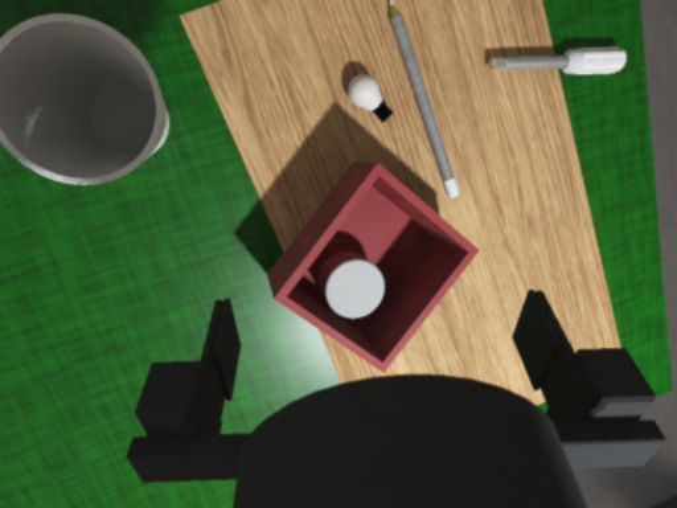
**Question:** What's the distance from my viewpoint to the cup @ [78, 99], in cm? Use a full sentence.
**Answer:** The cup @ [78, 99] lies at roughly 27.5 centimetres from the camera.

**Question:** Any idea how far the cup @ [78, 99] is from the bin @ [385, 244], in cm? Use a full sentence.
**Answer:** The 3D distance between the cup @ [78, 99] and the bin @ [385, 244] comes to 22.8 centimetres.

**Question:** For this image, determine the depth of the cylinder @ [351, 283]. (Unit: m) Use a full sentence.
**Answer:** The cylinder @ [351, 283] appears at a camera distance of 0.327 metres.

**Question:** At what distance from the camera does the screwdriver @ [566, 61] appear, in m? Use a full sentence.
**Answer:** Along the camera's viewing axis, the screwdriver @ [566, 61] is 0.350 metres out.

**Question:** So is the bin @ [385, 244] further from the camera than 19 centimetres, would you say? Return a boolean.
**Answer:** true

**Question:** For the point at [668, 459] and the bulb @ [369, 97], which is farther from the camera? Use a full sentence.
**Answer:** For the point at [668, 459] versus the bulb @ [369, 97], the deeper object is the point at [668, 459].

